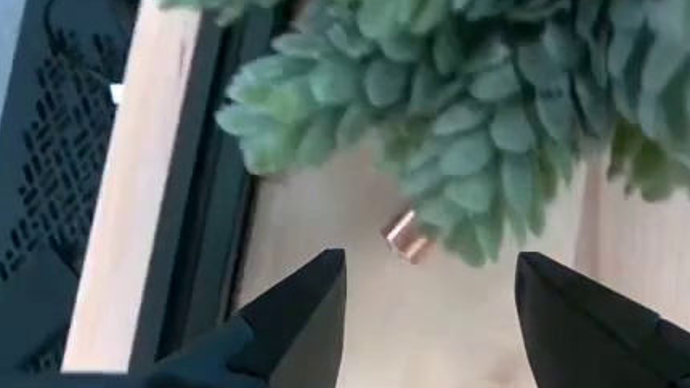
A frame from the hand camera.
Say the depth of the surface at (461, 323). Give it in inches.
About 5.8 inches.
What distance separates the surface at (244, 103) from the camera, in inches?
Looks like 3.0 inches.
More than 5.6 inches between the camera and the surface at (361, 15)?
no
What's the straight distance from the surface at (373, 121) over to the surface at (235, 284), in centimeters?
Straight line: 8.8 centimeters.
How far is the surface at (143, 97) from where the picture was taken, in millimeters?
150 millimeters or so.
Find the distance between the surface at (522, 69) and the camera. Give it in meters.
It's about 0.067 meters away.
